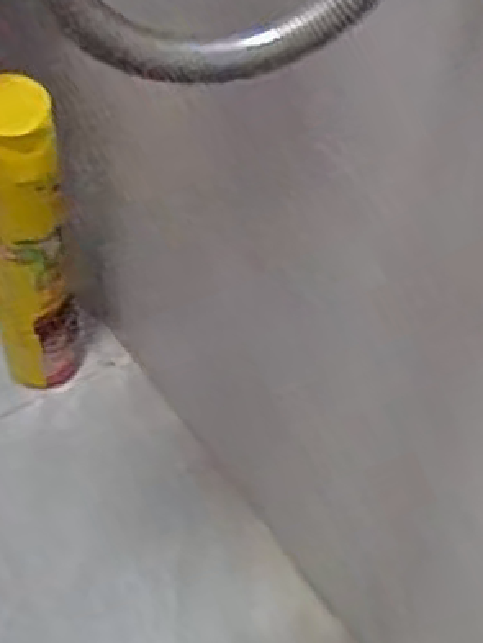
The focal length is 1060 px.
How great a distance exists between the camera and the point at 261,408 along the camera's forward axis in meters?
0.844

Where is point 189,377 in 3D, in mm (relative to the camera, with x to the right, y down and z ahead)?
(-45, 48, 904)

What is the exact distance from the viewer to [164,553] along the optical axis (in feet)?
2.678

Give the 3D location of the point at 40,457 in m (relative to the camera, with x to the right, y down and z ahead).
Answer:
(-0.166, 0.113, 0.874)

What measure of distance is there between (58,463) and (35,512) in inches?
1.83

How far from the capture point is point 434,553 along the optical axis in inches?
29.05

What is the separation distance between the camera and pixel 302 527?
2.633 ft

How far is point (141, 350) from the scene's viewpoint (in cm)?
92.9

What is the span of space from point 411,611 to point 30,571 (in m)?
0.293

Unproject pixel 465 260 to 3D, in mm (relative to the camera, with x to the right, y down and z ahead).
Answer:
(136, -36, 640)

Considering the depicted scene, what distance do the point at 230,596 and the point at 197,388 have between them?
0.188 meters

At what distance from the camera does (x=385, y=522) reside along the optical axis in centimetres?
75.8

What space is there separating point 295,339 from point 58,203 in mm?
204

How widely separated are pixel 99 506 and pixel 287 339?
0.204 m

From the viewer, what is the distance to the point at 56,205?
0.774 meters

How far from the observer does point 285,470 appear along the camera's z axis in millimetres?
822

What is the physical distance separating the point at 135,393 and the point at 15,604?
0.686 ft

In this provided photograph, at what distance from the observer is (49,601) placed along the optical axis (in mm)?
791
